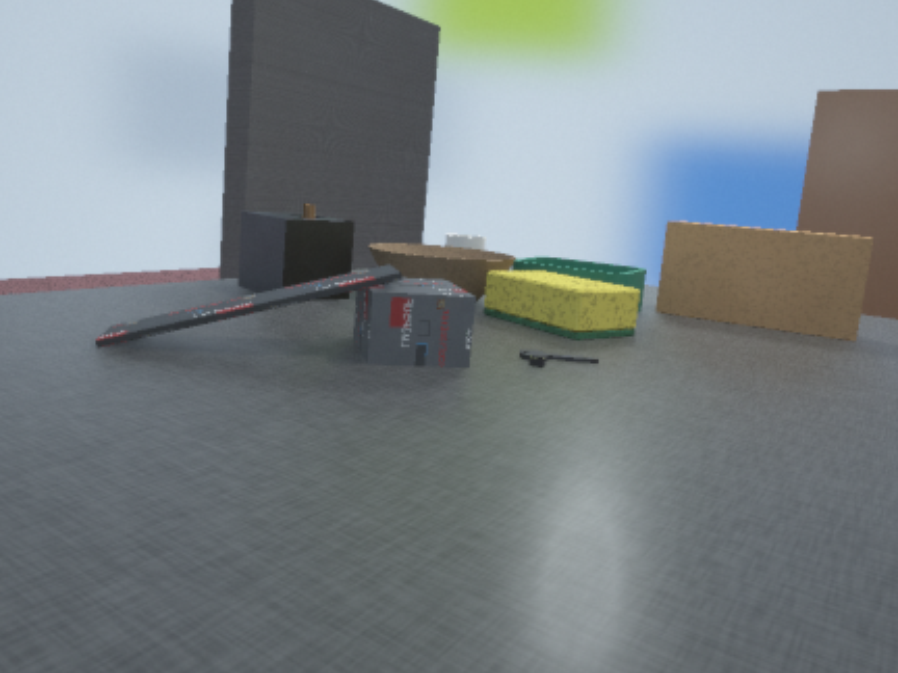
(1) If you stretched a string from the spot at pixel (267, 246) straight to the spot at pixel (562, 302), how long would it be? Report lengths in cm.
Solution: 26
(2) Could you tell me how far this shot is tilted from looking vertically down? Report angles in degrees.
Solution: 79
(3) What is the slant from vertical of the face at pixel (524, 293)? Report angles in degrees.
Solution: 1
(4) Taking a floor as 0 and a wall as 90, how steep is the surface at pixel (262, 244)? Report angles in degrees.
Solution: 90
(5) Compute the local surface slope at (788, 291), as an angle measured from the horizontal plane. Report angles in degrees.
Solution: 90
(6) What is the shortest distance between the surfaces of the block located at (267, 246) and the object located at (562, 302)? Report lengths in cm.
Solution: 12
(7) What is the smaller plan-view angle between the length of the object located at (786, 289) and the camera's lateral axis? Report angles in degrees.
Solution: 27
